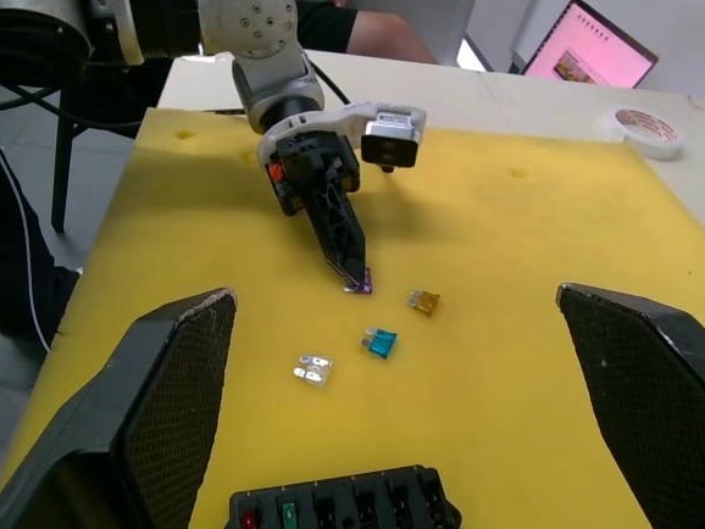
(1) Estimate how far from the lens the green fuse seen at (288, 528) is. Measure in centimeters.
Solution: 18.5 centimetres.
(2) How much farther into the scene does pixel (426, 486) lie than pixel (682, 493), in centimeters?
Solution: 14.1 centimetres.
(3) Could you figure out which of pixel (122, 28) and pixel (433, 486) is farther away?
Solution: Pixel (122, 28).
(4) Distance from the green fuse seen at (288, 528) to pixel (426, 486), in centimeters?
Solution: 6.1 centimetres.
